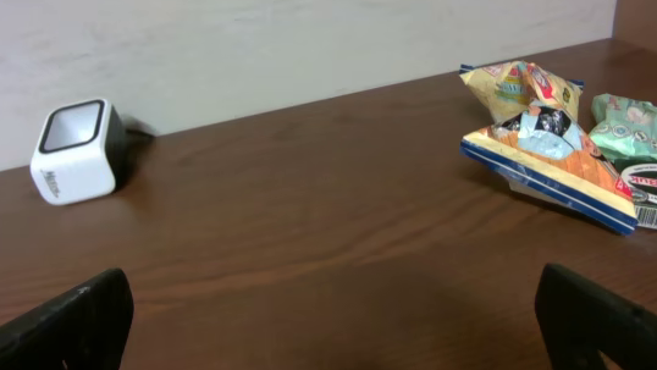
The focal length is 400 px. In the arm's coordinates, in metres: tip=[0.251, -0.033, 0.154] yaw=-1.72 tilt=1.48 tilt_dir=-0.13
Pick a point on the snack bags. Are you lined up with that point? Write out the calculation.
Snack bags: at (547, 143)
Going straight down, the gripper lands: below the image
Offset right in the image ~ 0.148 m
Offset up in the image ~ 0.198 m
Image right, in the arm's axes = (cos(yaw), sin(yaw)) = (cos(-1.72), sin(-1.72)) = (-0.149, -0.989)
Image up, in the arm's axes = (-sin(yaw), cos(yaw)) = (0.989, -0.149)
Move = offset right * image right + offset up * image up = 0.148 * (-0.149, -0.989) + 0.198 * (0.989, -0.149) = (0.174, -0.176) m
New position = tip + move = (0.251, -0.033) + (0.174, -0.176) = (0.425, -0.209) m
Distance to move = sqrt(0.174**2 + (-0.176)**2) = 0.247 m
Lined up (within 0.02 m)? 0.247 >= 0.02, so no
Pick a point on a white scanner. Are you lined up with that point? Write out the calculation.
White scanner: at (76, 152)
Going straight down, the gripper lands: below the image
Offset right in the image ~ -0.302 m
Offset up in the image ~ 0.317 m
Image right, in the arm's axes = (cos(yaw), sin(yaw)) = (cos(-1.72), sin(-1.72)) = (-0.149, -0.989)
Image up, in the arm's axes = (-sin(yaw), cos(yaw)) = (0.989, -0.149)
Move = offset right * image right + offset up * image up = -0.302 * (-0.149, -0.989) + 0.317 * (0.989, -0.149) = (0.359, 0.251) m
New position = tip + move = (0.251, -0.033) + (0.359, 0.251) = (0.610, 0.218) m
Distance to move = sqrt(0.359**2 + 0.251**2) = 0.438 m
Lined up (within 0.02 m)? 0.438 >= 0.02, so no
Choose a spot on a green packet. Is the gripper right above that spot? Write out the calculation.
Green packet: at (633, 126)
Going straight down, the gripper lands: below the image
Offset right in the image ~ 0.262 m
Offset up in the image ~ 0.271 m
Image right, in the arm's axes = (cos(yaw), sin(yaw)) = (cos(-1.72), sin(-1.72)) = (-0.149, -0.989)
Image up, in the arm's axes = (-sin(yaw), cos(yaw)) = (0.989, -0.149)
Move = offset right * image right + offset up * image up = 0.262 * (-0.149, -0.989) + 0.271 * (0.989, -0.149) = (0.229, -0.299) m
New position = tip + move = (0.251, -0.033) + (0.229, -0.299) = (0.480, -0.332) m
Distance to move = sqrt(0.229**2 + (-0.299)**2) = 0.377 m
Lined up (within 0.02 m)? 0.377 >= 0.02, so no
